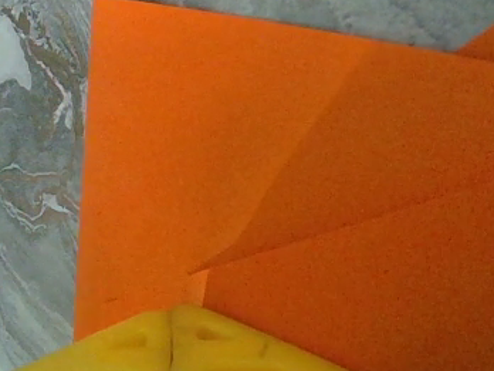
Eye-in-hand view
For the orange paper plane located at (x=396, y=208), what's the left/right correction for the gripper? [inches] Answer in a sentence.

The left/right gap between the gripper fingers and the orange paper plane located at (x=396, y=208) measures 1.0in to the right.

